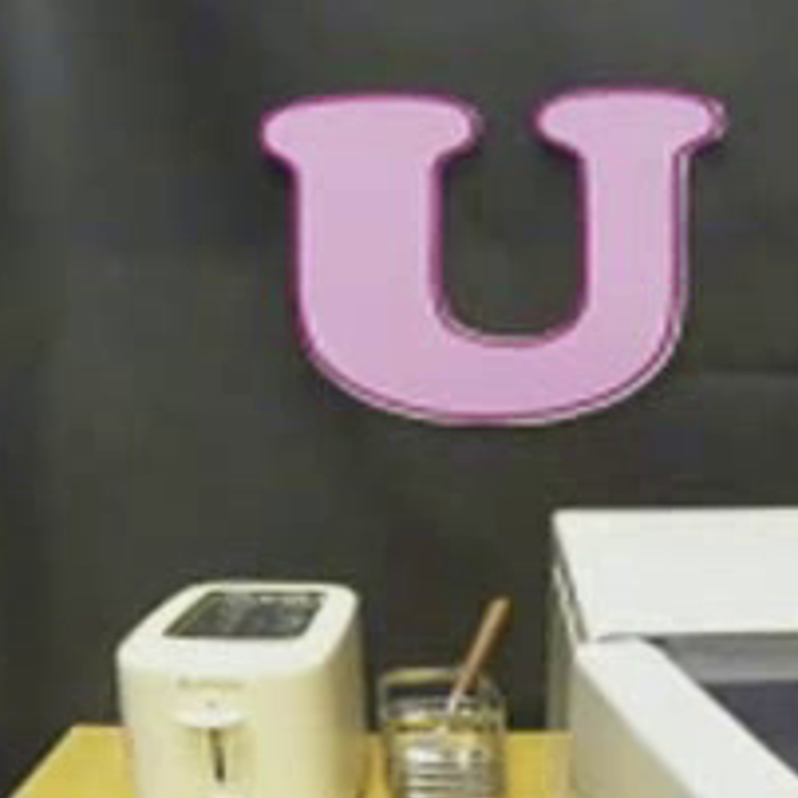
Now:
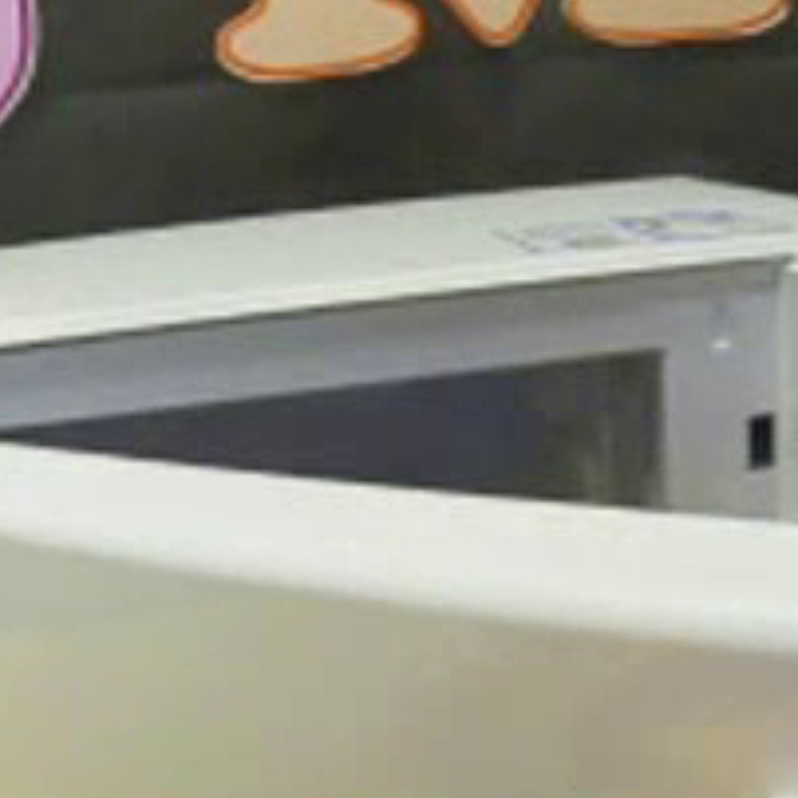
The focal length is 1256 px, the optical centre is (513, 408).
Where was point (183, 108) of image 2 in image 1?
[785, 394]
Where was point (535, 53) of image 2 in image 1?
out of view
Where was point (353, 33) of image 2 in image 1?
out of view
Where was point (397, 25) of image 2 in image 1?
out of view
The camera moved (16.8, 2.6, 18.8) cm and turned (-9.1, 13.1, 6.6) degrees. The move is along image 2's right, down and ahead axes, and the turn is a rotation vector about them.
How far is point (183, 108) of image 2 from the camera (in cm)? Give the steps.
In image 1: (785, 394)
Lens distortion: too large to triangulate
Depth by eye ≈ 66.1 cm
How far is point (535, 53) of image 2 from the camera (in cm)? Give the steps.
In image 1: out of view, so can't triangulate
Depth by eye ≈ 69.8 cm
